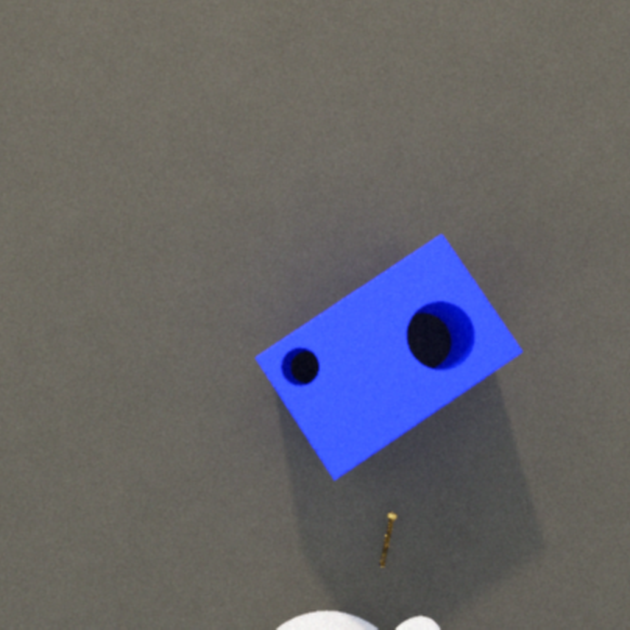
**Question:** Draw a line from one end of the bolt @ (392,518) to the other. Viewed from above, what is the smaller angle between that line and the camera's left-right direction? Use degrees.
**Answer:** 77°

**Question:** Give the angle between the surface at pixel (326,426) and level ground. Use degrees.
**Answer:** 0°

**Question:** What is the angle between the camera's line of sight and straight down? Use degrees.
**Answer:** 4°

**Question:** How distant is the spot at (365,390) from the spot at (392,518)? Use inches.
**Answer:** 4 inches

